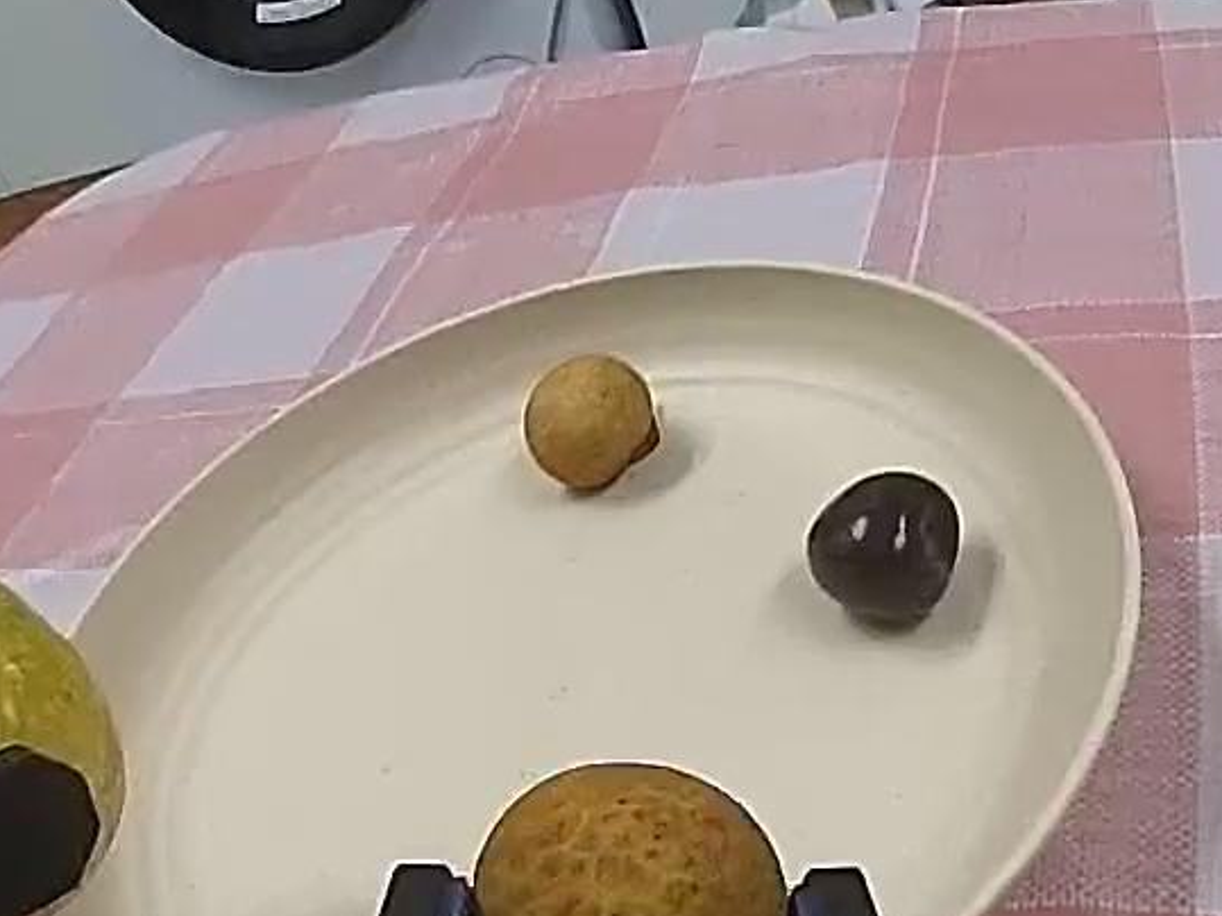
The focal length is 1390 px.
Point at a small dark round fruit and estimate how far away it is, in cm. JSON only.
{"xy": [892, 538], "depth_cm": 21.7}
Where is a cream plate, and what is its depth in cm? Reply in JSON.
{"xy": [375, 620], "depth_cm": 26.9}
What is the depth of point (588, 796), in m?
0.12
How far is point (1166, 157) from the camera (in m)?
0.32
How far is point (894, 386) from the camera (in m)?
0.26
